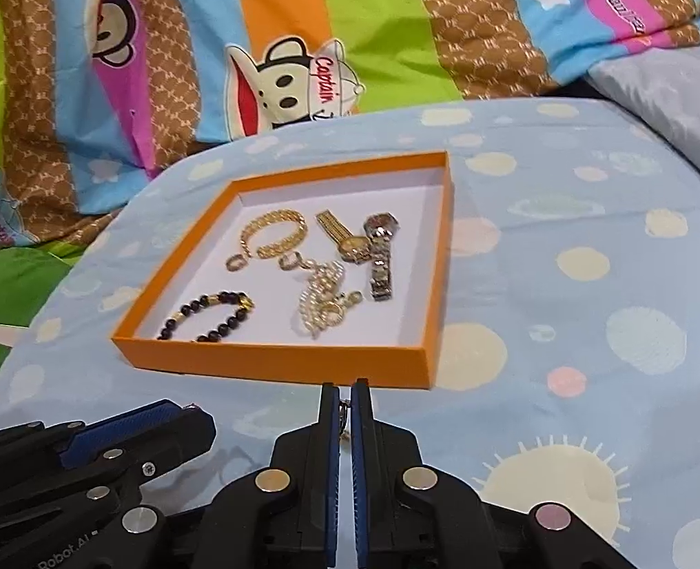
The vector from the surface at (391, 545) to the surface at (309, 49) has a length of 66.4 cm.
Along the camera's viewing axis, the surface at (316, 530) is 6.8 cm out.
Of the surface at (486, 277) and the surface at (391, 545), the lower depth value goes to the surface at (391, 545).
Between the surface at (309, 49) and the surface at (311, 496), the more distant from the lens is the surface at (309, 49).
